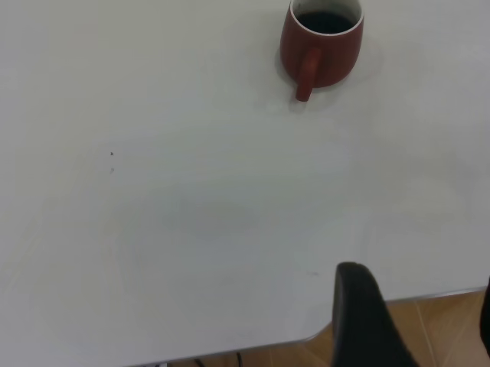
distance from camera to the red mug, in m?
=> Around 0.519 metres.
